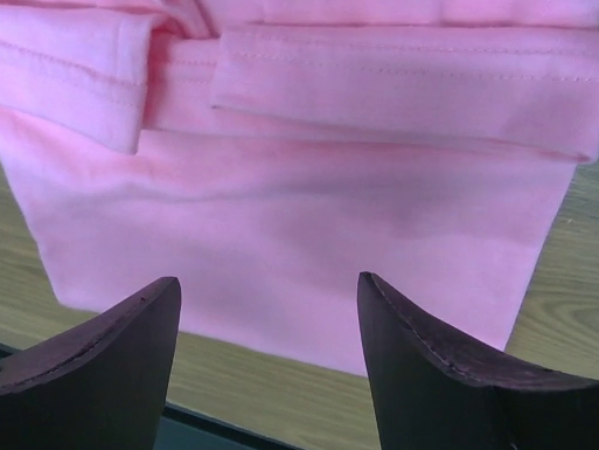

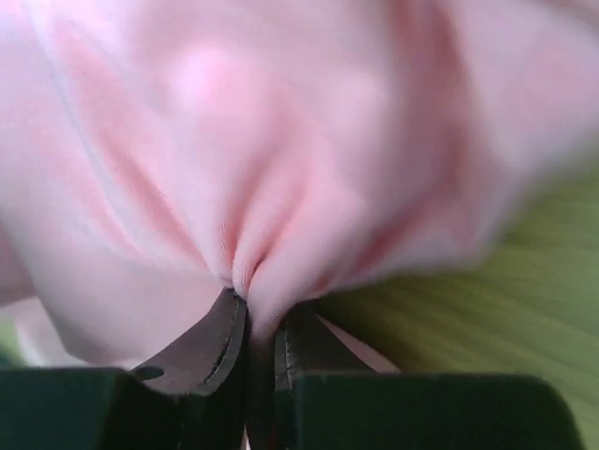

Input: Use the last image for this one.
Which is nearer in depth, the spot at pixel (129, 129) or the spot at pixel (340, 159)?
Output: spot at pixel (340, 159)
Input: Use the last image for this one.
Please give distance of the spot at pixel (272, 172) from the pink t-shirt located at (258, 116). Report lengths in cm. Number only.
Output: 1.5
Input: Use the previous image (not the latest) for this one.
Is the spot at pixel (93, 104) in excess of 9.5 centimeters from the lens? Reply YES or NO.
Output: YES
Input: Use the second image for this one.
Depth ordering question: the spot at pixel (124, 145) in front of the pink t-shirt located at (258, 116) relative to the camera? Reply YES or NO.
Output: NO
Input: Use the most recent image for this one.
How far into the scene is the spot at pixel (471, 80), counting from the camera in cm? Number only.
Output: 9.6
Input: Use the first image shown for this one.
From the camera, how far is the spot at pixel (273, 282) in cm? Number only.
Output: 21.0
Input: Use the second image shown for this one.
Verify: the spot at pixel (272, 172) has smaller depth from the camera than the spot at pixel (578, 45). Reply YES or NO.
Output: NO
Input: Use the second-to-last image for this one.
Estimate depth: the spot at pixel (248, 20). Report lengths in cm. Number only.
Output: 14.0
